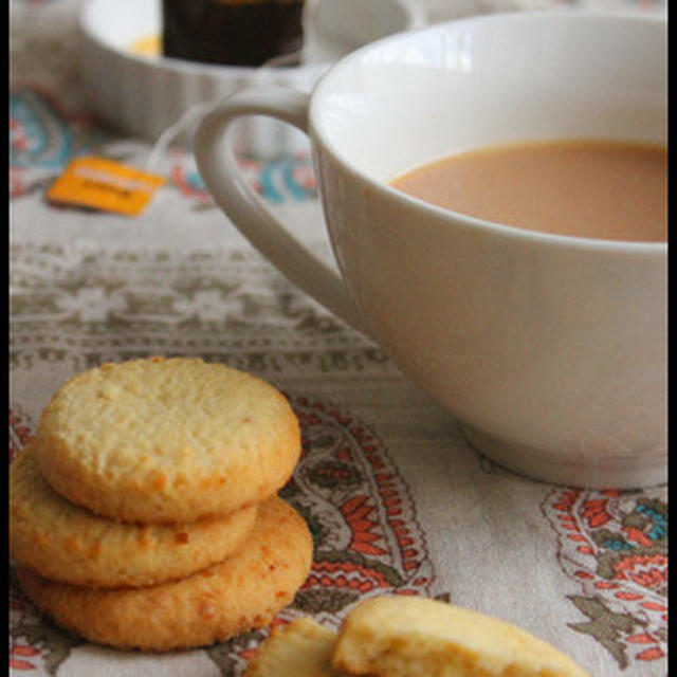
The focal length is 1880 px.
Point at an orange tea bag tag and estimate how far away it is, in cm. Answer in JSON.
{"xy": [105, 186], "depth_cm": 47.8}
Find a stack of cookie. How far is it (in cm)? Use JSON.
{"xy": [160, 506], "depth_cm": 31.1}
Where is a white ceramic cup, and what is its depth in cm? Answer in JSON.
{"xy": [478, 277], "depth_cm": 32.2}
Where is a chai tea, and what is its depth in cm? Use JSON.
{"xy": [554, 186], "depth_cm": 37.9}
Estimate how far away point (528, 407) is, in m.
0.34
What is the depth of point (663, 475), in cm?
36.1
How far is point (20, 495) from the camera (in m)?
0.33
